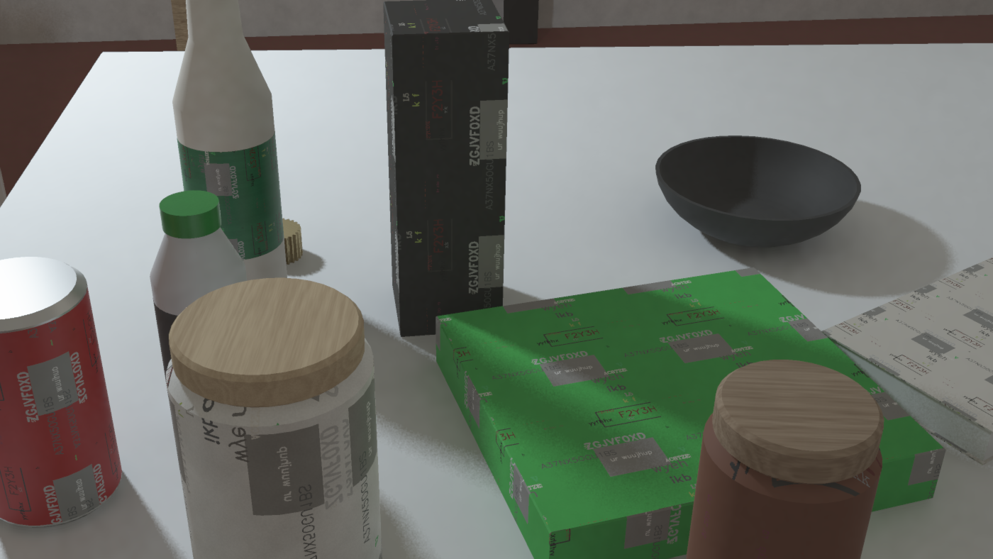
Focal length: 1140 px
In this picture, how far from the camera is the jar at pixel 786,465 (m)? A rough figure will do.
approx. 0.40m
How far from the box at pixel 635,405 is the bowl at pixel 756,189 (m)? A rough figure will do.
approx. 0.35m
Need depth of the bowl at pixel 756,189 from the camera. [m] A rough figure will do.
approx. 0.90m
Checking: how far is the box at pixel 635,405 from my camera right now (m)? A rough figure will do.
approx. 0.61m
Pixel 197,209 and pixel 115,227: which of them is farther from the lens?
pixel 115,227
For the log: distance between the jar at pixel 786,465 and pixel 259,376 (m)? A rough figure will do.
approx. 0.19m
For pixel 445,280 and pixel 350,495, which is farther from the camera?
pixel 445,280
